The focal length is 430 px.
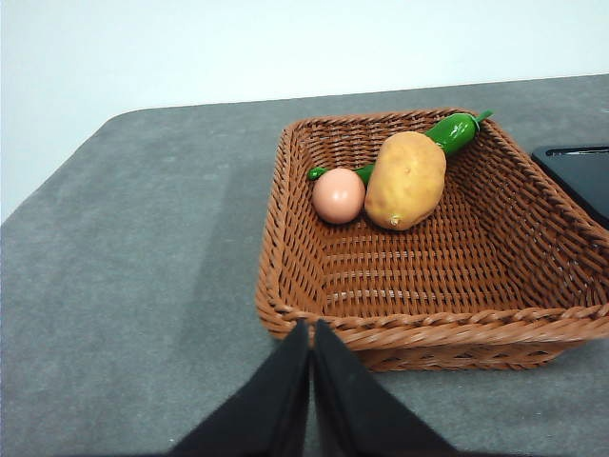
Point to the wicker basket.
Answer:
(285,239)

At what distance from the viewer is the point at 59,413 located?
0.784 ft

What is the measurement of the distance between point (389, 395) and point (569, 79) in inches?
31.24

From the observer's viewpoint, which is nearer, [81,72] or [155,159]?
[155,159]

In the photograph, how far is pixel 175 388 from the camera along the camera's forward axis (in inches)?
9.80

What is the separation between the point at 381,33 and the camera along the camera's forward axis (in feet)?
2.176

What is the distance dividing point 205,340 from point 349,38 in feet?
1.785

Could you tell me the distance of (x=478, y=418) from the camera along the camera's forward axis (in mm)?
224

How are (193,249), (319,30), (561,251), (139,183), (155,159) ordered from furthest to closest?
(319,30) > (155,159) > (139,183) > (193,249) > (561,251)

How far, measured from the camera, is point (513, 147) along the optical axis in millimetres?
351

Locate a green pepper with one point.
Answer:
(451,131)

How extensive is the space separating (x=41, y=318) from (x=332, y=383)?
292mm

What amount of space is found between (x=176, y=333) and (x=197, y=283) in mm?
50

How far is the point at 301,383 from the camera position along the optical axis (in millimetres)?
97

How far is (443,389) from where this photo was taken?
239mm

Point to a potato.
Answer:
(406, 178)

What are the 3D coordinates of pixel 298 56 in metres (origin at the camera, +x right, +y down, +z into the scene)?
(-0.021, -0.267, 0.672)

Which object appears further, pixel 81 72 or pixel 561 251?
pixel 81 72

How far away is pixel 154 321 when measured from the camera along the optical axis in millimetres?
295

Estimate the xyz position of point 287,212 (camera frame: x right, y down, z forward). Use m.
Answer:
(-0.016, -0.011, 0.290)
